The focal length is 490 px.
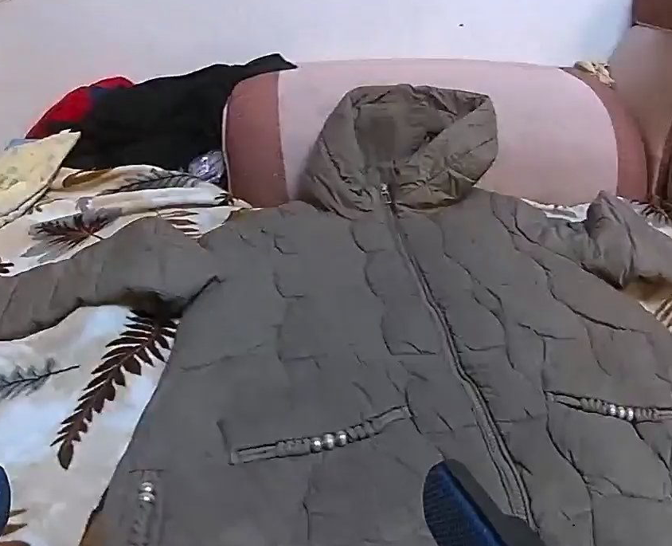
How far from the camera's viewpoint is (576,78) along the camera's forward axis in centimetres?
88.0

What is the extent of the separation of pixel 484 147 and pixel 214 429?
0.52 metres

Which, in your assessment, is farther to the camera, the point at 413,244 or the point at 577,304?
the point at 413,244

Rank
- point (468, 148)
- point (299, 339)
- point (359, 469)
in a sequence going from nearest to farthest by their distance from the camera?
point (359, 469) < point (299, 339) < point (468, 148)

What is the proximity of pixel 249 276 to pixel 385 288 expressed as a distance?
14.6 centimetres

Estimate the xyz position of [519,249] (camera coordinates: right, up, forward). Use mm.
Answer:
(234, 32, 592)

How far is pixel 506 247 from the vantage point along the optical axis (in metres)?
0.60

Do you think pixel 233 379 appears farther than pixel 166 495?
Yes

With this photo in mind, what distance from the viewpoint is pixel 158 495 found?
0.28 metres

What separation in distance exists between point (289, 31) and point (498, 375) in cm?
84.5

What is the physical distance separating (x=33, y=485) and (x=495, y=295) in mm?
470

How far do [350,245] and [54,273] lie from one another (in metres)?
0.37

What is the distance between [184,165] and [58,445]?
0.61 meters

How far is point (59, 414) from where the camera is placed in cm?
37.1

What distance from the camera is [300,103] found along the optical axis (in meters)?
0.80

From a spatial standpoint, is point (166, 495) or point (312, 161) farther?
point (312, 161)

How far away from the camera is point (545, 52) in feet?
3.22

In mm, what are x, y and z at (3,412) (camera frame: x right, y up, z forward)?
(-305, -128, 366)

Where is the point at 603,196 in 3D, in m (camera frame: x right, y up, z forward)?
(0.389, 0.114, 0.622)

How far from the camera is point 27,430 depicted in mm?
349

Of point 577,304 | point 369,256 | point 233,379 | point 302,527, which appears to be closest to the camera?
point 302,527

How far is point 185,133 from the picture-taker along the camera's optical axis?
862 mm

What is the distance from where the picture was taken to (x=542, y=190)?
812 mm
